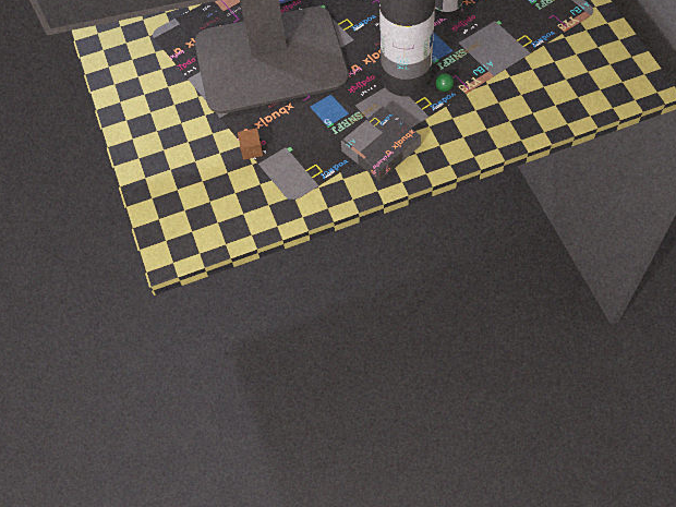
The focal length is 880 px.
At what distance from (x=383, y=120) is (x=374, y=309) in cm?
91.4

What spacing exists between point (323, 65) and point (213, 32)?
0.19m

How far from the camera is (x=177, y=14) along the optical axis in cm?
142.9

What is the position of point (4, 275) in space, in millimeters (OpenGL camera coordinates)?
(-834, -55, -2229)

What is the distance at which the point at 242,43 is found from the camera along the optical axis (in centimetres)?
137.8

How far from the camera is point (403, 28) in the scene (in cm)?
119.5

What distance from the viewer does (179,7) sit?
1.23 metres

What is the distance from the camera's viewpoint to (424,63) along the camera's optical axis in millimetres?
1271

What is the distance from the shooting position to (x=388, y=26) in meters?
1.21

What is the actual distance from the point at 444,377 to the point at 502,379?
13.3cm

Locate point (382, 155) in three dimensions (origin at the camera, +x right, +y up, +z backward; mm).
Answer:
(63, 139, -1240)

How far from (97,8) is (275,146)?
306 millimetres

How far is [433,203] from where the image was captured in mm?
2258

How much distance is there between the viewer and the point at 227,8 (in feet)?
4.69

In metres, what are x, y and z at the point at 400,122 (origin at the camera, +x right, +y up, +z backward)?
(0.091, 0.189, -1.266)

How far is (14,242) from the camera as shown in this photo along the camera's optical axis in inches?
89.53

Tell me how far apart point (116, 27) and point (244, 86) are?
0.844 feet
